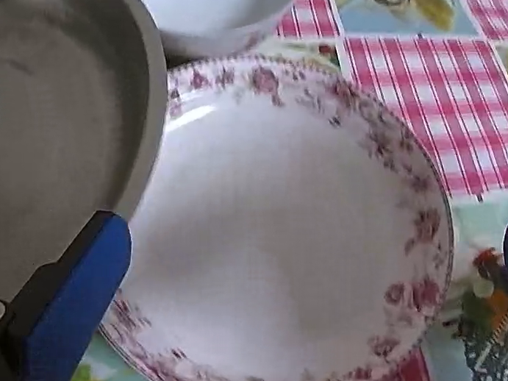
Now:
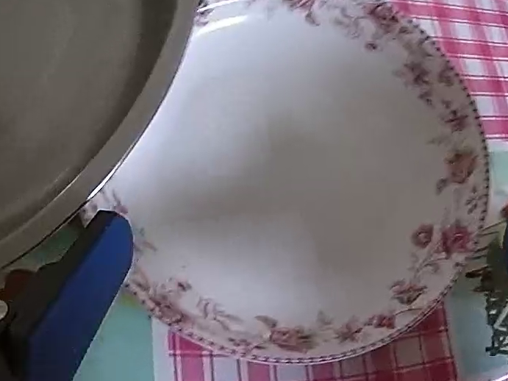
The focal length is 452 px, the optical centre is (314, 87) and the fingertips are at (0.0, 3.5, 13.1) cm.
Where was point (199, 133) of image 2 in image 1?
[180, 218]
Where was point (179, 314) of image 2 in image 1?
[175, 379]
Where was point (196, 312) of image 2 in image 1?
[191, 376]
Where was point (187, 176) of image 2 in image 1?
[173, 257]
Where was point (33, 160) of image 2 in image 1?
[36, 248]
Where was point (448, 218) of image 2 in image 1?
[417, 275]
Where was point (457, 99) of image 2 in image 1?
[418, 164]
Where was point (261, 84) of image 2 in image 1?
[234, 168]
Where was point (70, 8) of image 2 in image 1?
[54, 106]
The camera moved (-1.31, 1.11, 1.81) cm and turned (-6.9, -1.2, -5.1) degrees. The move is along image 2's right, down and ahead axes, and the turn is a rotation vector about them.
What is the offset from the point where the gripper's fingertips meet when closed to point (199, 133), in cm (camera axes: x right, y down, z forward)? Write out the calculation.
Match in image 1: (180, 218)
Lens distortion: too large to triangulate
Depth ≈ 19.4 cm
Right of the camera ≈ -5.1 cm
Down from the camera ≈ 2.0 cm
From the fingertips = (right, down, depth) - fingertips = (-5.1, 2.0, 19.4) - (0.0, 3.5, 13.1) = (-5.1, -1.5, 6.3) cm
Would closing now pinch that exact spot? no
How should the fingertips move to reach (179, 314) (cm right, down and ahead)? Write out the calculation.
Match in image 1: (175, 379)
Lens distortion: too large to triangulate
Depth ≈ 14.0 cm
Right of the camera ≈ -4.8 cm
Down from the camera ≈ 8.0 cm
From the fingertips = (right, down, depth) - fingertips = (-4.8, 8.0, 14.0) - (0.0, 3.5, 13.1) = (-4.8, 4.5, 0.9) cm
Would closing now pinch that exact spot? no
